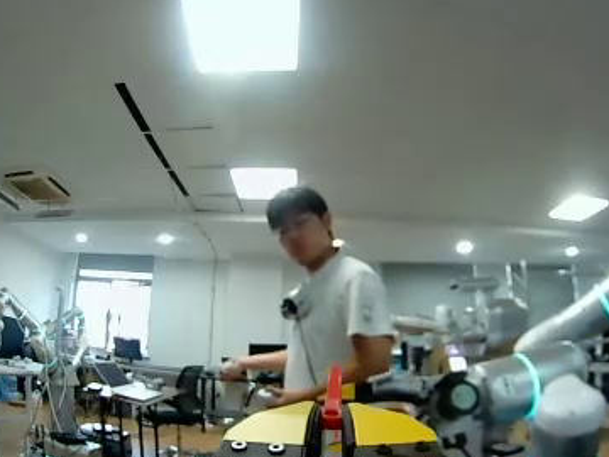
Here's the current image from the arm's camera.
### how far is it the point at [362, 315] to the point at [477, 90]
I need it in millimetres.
1891 mm

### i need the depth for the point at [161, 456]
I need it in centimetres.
259.9 cm

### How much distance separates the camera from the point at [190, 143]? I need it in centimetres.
269.6 cm

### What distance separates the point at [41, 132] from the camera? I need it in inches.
91.0 in

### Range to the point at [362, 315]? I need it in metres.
0.893 m

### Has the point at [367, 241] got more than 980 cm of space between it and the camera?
no

